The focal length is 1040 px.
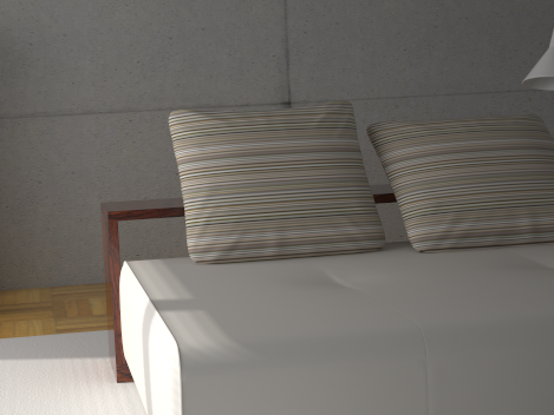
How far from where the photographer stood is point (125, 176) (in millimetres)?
6607

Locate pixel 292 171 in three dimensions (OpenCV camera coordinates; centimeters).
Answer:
(6, -14, 415)

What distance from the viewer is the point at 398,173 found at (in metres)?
4.32

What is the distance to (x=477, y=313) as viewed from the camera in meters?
3.03

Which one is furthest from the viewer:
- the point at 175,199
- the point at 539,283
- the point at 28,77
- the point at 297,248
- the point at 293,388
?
the point at 28,77

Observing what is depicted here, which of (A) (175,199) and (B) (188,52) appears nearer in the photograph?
(A) (175,199)

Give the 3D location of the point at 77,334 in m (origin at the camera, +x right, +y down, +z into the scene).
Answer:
(-1.01, 0.64, 5.21)

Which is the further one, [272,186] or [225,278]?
[272,186]

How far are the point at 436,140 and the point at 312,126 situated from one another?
1.70ft

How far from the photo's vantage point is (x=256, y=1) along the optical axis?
264 inches

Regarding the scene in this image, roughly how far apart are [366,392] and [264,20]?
425cm

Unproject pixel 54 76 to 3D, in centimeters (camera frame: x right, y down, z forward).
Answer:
(-139, -83, 644)

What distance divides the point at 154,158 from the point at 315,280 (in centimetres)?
315

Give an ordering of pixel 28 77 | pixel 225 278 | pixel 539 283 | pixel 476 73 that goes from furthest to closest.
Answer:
1. pixel 476 73
2. pixel 28 77
3. pixel 225 278
4. pixel 539 283

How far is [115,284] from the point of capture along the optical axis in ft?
14.0

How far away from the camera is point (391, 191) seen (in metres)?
4.56

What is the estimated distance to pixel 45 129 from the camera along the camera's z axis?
6457mm

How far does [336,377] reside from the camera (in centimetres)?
282

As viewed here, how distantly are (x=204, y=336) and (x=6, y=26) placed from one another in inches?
160

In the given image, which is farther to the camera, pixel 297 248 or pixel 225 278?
pixel 297 248

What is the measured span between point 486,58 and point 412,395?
15.1ft

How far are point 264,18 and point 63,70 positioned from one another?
1332 millimetres

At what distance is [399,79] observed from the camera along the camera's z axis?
22.9ft
